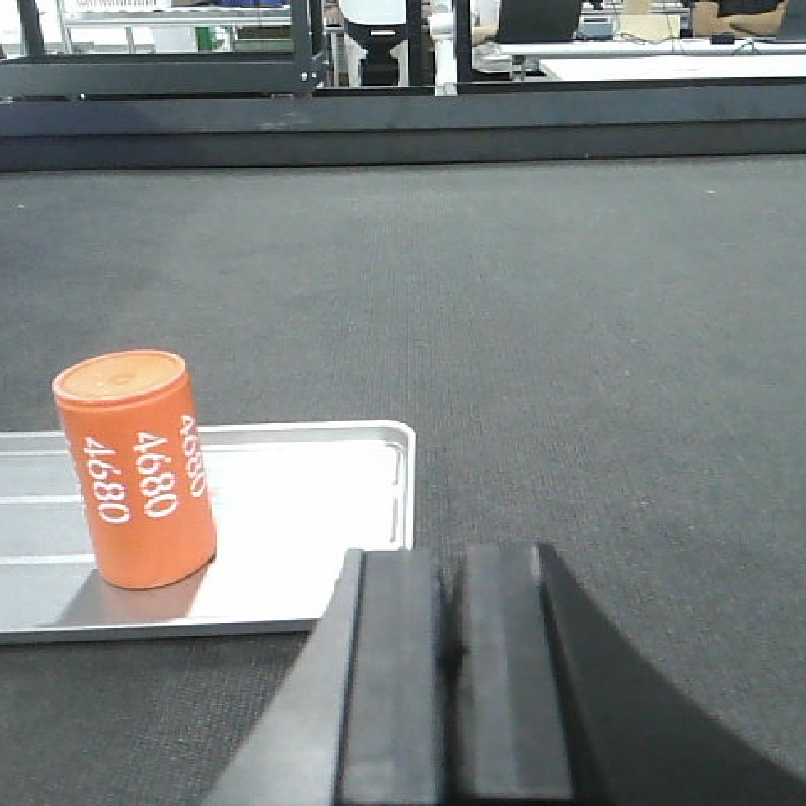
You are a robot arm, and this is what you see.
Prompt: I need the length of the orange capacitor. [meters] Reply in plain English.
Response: It's 0.089 m long.

